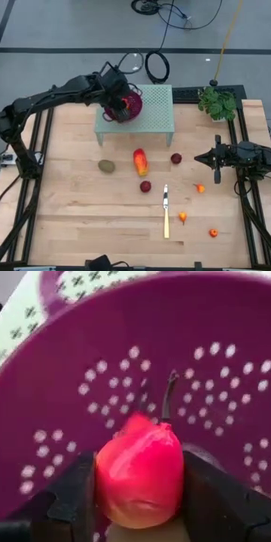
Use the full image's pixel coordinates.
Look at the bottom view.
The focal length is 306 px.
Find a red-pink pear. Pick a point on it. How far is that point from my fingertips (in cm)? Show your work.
Where the fingertips would meet: pixel (137, 461), depth ≈ 11.0 cm
Red-pink pear: pixel (139, 470), depth ≈ 8.7 cm
Forward = object depth − fingertip depth = 8.7 − 11.0 = -2.3 cm
Right of the fingertips ≈ -0.2 cm
Down from the fingertips ≈ -0.1 cm
Distance = √(forward² + right² + down²) = √((-2.3)² + (-0.2)² + (-0.1)²) = 2.3 cm
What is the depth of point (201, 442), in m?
0.134
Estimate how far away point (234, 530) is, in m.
0.063
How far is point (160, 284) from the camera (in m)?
0.101
